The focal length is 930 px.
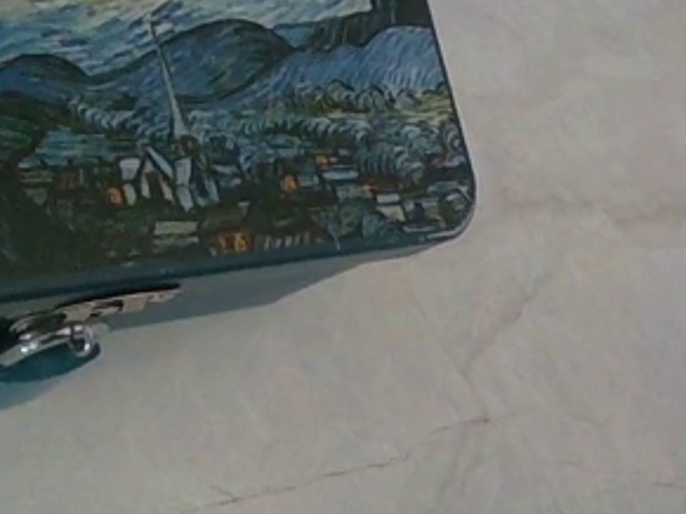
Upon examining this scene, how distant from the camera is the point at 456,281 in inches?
12.04

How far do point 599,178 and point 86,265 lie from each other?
0.880 feet

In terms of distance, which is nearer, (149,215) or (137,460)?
(149,215)

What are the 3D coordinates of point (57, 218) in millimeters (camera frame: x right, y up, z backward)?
(-44, 6, -148)

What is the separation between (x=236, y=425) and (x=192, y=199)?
95 mm

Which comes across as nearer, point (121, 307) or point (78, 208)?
point (78, 208)

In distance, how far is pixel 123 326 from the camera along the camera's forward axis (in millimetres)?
230

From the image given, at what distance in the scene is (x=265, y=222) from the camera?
0.564 feet

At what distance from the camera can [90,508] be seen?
21.4 centimetres

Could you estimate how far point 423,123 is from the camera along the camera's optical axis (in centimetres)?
20.4

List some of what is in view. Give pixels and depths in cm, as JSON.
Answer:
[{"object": "padlock", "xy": [10, 376], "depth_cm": 18.5}]

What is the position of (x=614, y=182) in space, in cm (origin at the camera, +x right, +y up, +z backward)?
(11.2, 3.1, -37.7)

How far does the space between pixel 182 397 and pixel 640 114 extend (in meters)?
0.260

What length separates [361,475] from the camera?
26.2 cm

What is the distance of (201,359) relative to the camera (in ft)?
0.792

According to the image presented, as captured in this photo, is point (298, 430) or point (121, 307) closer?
point (121, 307)

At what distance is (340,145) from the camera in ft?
0.618

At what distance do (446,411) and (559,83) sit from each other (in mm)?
155
